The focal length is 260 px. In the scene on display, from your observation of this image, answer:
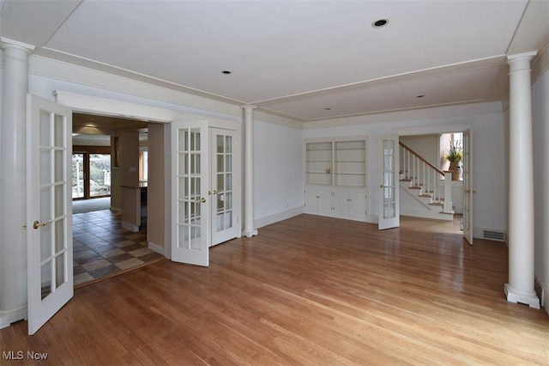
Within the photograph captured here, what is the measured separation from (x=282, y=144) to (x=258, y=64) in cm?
379

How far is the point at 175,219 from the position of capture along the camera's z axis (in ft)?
13.5

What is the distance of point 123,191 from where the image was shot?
20.8 feet

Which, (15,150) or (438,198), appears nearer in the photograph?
(15,150)

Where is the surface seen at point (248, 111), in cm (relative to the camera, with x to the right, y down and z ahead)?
(-54, -149, 542)

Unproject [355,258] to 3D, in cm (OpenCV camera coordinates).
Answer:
(132, 122, 425)

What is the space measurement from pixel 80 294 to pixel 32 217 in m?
1.25

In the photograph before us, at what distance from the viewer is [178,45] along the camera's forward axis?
271 cm

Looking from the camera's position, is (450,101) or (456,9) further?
(450,101)

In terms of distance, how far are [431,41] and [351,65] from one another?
0.88 m

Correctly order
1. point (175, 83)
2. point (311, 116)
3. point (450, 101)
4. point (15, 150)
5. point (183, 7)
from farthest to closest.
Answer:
point (311, 116) > point (450, 101) > point (175, 83) > point (15, 150) > point (183, 7)

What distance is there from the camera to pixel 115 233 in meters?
5.75

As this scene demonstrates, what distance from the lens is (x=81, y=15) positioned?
7.04ft

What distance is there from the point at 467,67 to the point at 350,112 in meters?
2.96

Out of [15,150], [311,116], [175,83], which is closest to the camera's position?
[15,150]

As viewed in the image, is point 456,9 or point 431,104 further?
point 431,104

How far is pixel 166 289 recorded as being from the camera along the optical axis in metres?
3.17

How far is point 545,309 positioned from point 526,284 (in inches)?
10.0

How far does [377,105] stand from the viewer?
17.9ft

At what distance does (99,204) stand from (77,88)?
27.8 ft

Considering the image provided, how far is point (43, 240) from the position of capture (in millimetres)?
2785

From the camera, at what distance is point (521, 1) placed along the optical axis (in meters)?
1.95

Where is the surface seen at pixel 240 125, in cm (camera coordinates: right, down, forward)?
(-69, -118, 529)
